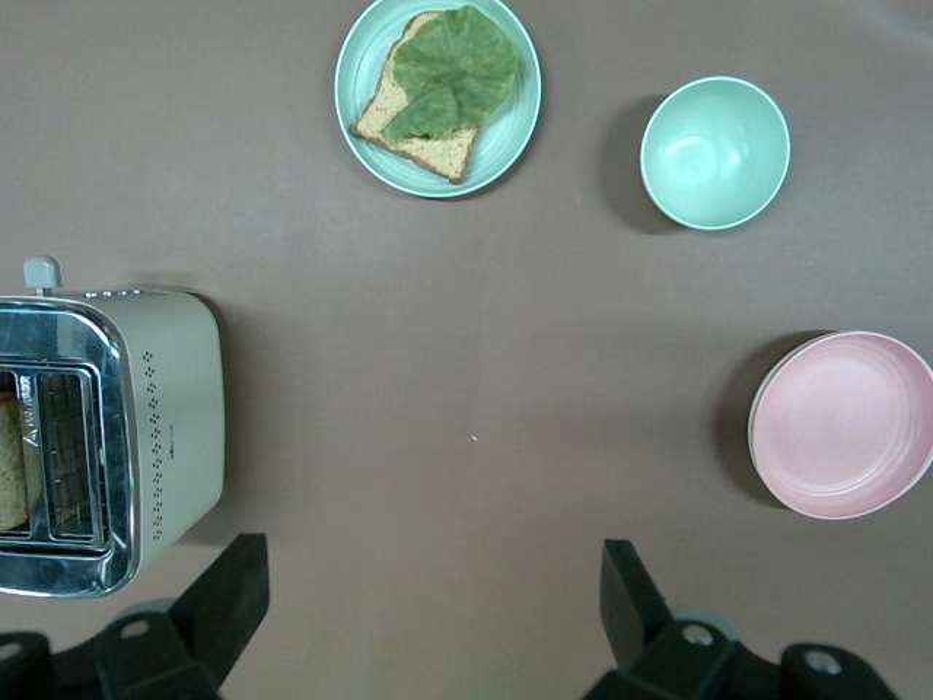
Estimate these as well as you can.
| the toaster lateral offset relative to the gripper | 269 mm left |
| hand-cam up/down offset from the gripper axis to the toaster | 21 mm up |
| tool tip to the toaster along axis | 273 mm |
